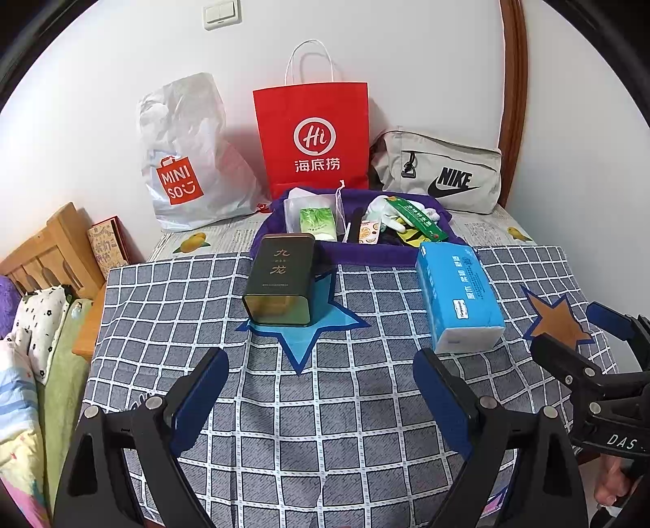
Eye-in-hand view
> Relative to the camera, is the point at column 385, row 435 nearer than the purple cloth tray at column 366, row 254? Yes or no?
Yes
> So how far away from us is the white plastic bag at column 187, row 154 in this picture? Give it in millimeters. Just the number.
363
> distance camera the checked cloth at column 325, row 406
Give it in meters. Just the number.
0.238
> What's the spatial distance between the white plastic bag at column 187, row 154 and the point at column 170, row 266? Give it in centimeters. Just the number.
20.7
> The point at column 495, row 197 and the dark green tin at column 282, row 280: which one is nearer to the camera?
dark green tin at column 282, row 280
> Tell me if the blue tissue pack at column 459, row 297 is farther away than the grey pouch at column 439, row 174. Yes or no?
No
